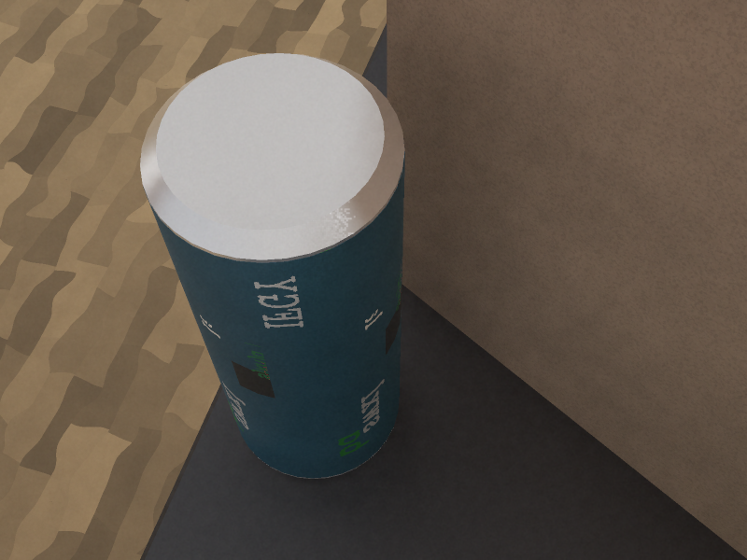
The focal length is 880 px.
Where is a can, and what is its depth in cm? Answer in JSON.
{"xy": [288, 249], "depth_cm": 16.3}
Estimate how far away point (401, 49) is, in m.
0.217
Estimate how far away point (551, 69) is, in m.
0.183
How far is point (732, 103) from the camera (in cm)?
15.5
